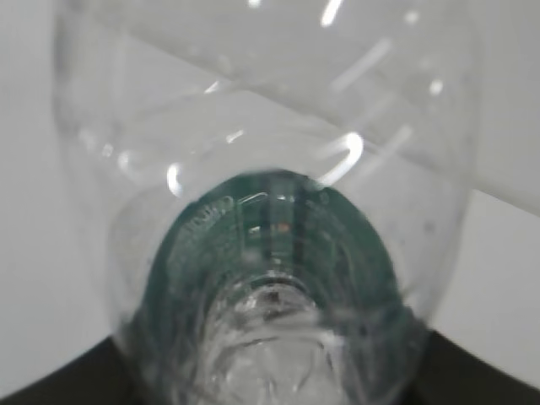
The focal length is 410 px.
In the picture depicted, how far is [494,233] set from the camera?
0.46m

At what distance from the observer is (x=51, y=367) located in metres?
0.26

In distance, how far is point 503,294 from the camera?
15.78 inches

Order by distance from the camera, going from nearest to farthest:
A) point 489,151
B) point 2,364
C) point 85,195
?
point 2,364 < point 85,195 < point 489,151

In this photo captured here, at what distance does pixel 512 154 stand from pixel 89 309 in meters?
0.46

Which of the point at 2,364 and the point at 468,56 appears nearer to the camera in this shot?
the point at 2,364

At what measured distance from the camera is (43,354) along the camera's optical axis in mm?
261

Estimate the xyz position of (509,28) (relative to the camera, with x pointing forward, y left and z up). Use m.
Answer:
(0.396, -0.225, 0.151)

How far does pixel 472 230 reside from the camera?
0.45 metres

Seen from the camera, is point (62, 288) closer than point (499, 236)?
Yes

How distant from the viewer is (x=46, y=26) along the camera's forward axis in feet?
1.64

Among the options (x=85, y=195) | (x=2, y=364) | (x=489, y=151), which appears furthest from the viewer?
(x=489, y=151)

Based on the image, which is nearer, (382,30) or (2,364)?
(2,364)

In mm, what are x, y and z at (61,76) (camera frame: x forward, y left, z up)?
(439, 221, 117)

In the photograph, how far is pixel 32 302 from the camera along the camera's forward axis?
282 millimetres

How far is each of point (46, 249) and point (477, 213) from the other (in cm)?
43.5

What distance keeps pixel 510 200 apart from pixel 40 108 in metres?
0.53

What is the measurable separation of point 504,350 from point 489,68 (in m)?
0.27

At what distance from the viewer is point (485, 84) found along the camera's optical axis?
1.429ft

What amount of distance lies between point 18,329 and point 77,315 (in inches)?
1.37

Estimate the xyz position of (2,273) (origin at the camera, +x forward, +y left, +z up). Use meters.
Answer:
(0.289, 0.187, -0.060)

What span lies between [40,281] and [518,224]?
0.49 meters

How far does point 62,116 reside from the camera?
0.41 m
